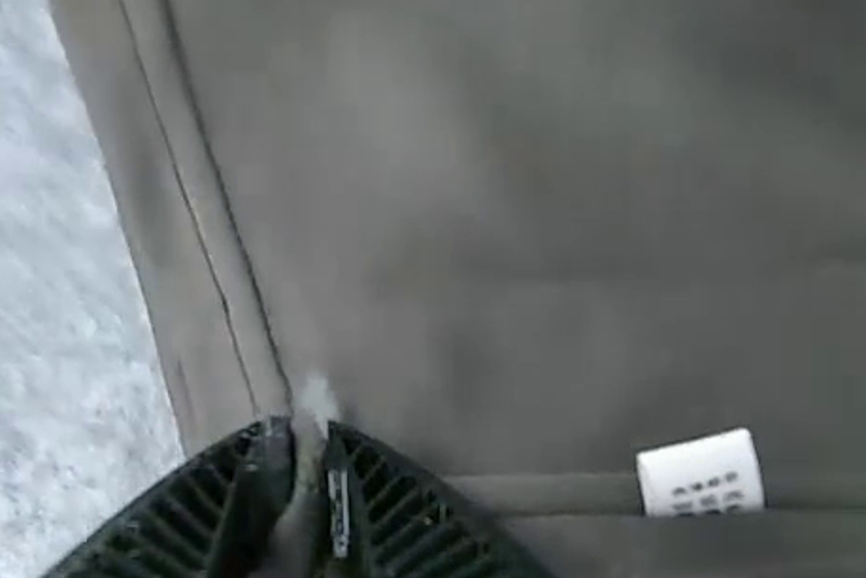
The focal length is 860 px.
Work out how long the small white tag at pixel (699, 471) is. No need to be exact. That's around 2cm.
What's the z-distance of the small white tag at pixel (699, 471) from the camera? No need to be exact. It's about 15cm away.
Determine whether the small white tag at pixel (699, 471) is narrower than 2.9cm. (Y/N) Y
